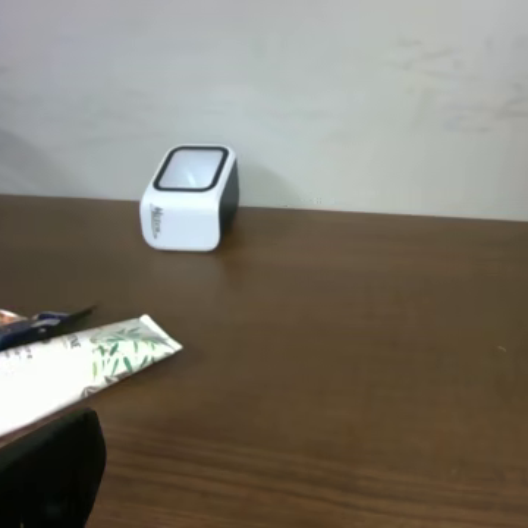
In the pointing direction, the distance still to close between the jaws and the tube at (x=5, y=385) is 7 inches.
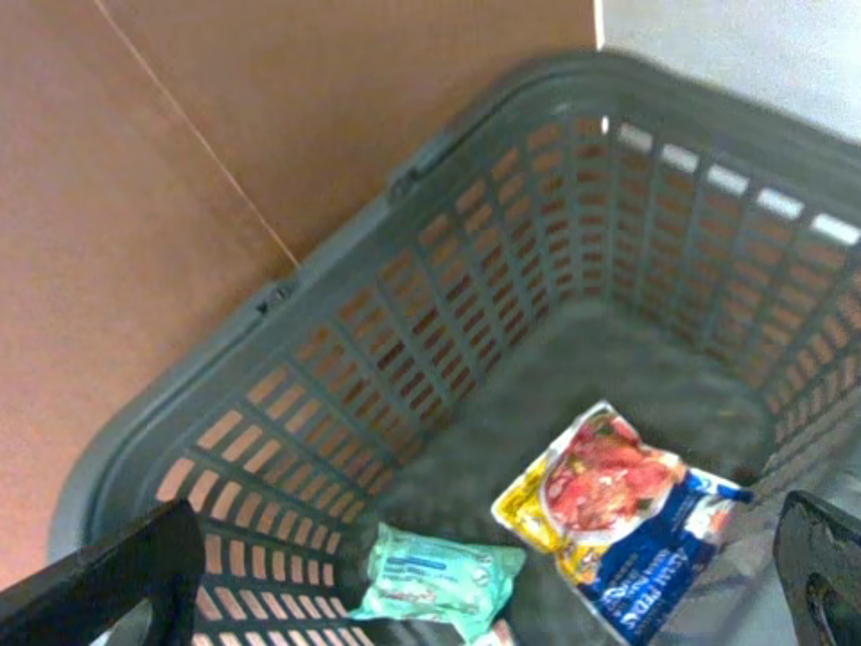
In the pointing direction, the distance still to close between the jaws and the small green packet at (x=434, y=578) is 9 inches.
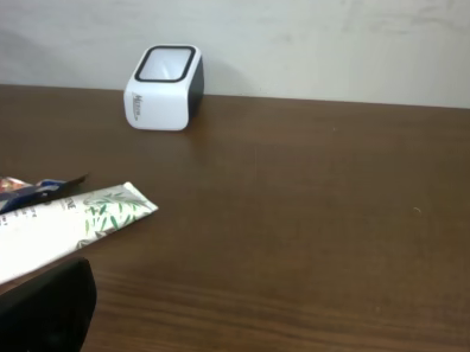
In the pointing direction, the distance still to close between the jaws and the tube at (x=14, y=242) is 7 inches.
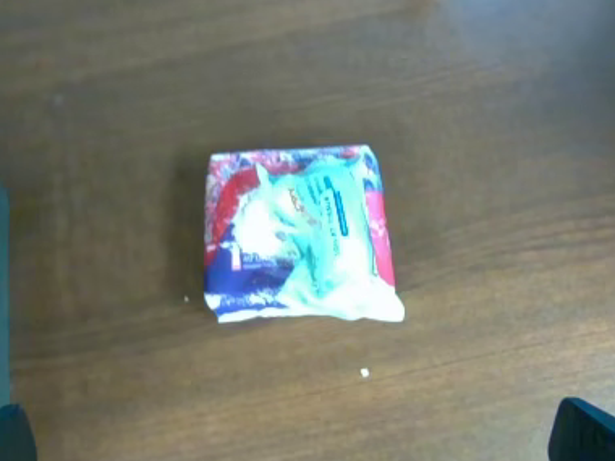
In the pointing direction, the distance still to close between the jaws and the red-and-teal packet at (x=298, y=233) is 10 inches.
